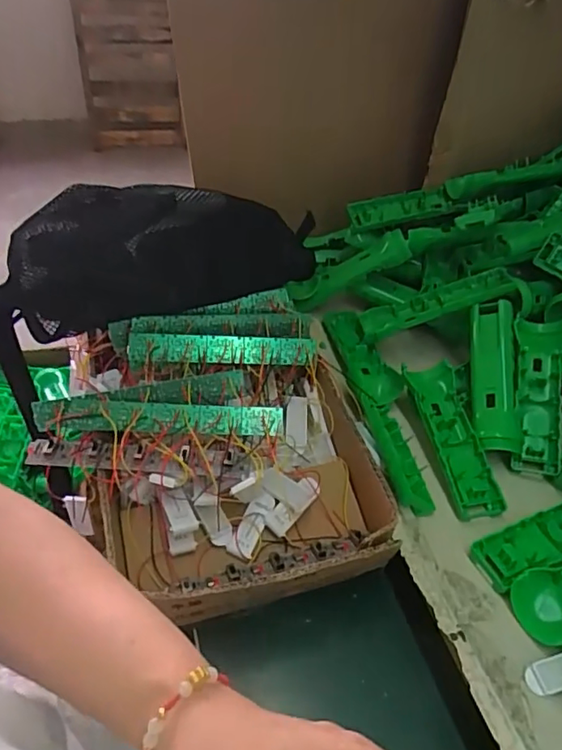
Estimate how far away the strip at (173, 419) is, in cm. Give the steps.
Opposite edges: (33, 411), (283, 419)
Real size ≈ 21.0 cm
Size in the image = √((283 − 33)² + (419 − 411)²) = 250 px
Focal length ≈ 550 px
Distance from the camera = focal length × real size ÷ size in the image = 550 × 21.0 ÷ 250 = 46.2 cm
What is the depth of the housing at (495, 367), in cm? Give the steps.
Opposite edges: (491, 303), (498, 450)
Real size ≈ 14.5 cm
Size in the image = √((498 − 491)² + (450 − 303)²) = 147 px
Distance from the camera = focal length × real size ÷ size in the image = 550 × 14.5 ÷ 147 = 54.3 cm
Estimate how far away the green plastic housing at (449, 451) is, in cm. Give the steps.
Opposite edges: (428, 369), (482, 516)
Real size ≈ 14.9 cm
Size in the image = √((482 − 428)² + (516 − 369)²) = 157 px
Distance from the camera = focal length × real size ÷ size in the image = 550 × 14.9 ÷ 157 = 52.2 cm
